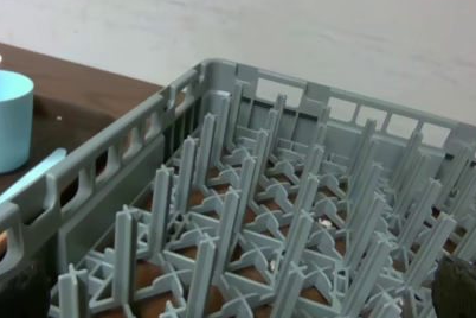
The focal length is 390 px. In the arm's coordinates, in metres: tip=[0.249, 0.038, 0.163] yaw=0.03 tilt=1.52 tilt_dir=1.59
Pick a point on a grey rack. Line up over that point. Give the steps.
Grey rack: at (338, 234)
Spot straight below the gripper: below the image
Offset right in the image ~ 0.121 m
Offset up in the image ~ 0.225 m
Image right, in the arm's axes = (cos(yaw), sin(yaw)) = (cos(0.03), sin(0.03)) = (1.000, 0.030)
Image up, in the arm's axes = (-sin(yaw), cos(yaw)) = (-0.030, 1.000)
Move = offset right * image right + offset up * image up = 0.121 * (1.000, 0.030) + 0.225 * (-0.030, 1.000) = (0.114, 0.229) m
Goal = tip + move = (0.249, 0.038) + (0.114, 0.229) = (0.363, 0.267) m
Length of the move = sqrt(0.114**2 + 0.229**2) = 0.256 m
Lined up to begin with (within 0.02 m)? 0.256 >= 0.02, so no
